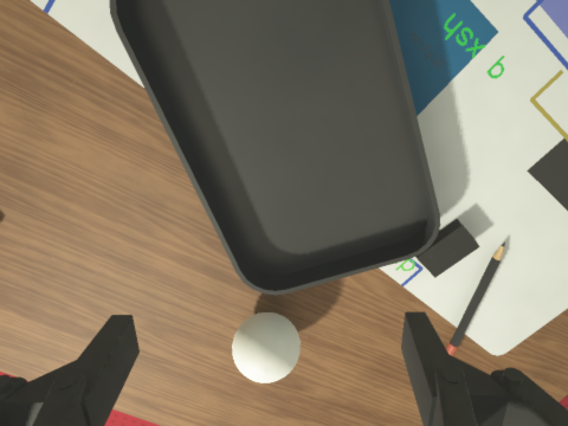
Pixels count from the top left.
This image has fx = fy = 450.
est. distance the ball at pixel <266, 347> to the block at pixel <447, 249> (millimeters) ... 190
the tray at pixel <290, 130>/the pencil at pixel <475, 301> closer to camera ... tray
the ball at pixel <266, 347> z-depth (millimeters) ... 419
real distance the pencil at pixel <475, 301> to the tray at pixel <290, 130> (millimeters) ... 250
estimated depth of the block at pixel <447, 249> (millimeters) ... 410
